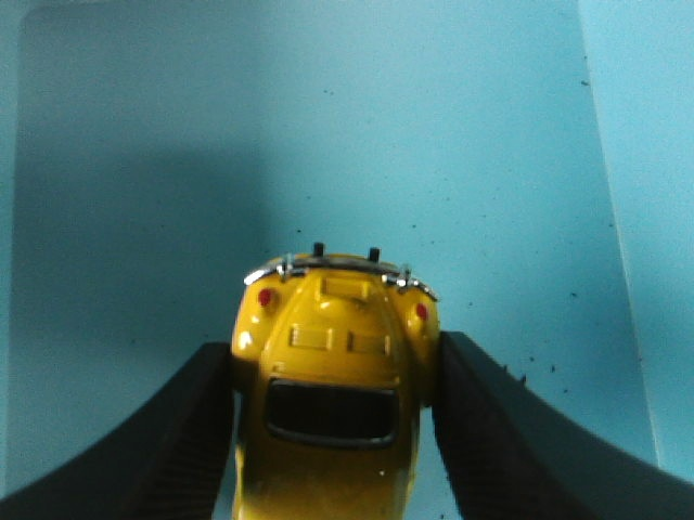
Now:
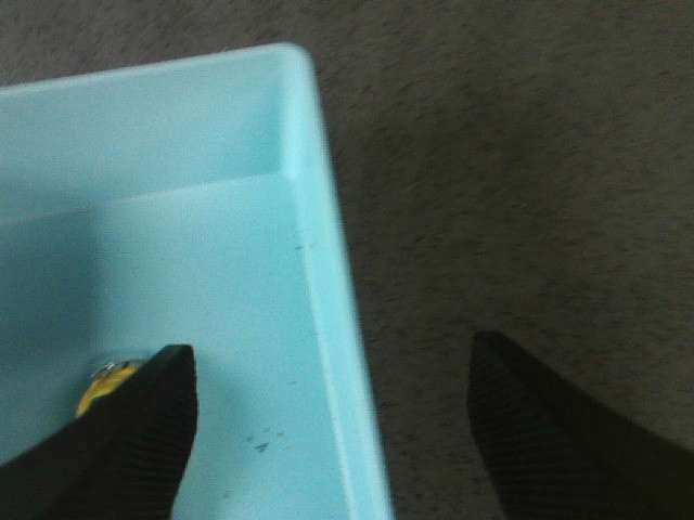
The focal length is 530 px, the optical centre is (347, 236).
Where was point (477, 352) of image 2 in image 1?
on the gripper
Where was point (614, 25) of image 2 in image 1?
out of view
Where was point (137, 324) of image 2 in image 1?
[310, 174]
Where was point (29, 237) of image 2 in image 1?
[158, 30]
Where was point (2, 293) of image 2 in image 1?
[122, 107]
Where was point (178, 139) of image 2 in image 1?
out of view
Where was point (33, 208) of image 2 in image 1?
out of view
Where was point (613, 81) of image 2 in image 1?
out of view
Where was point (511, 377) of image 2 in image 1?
on the gripper
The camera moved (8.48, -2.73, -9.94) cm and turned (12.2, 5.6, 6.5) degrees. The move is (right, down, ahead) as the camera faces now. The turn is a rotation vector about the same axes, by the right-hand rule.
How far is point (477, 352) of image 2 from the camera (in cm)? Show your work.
Match in image 1: it moves with the camera, so can't triangulate
Estimated depth ~ 10.9 cm
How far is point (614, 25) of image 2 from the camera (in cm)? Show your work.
Match in image 1: out of view, so can't triangulate
Estimated depth ~ 39.9 cm
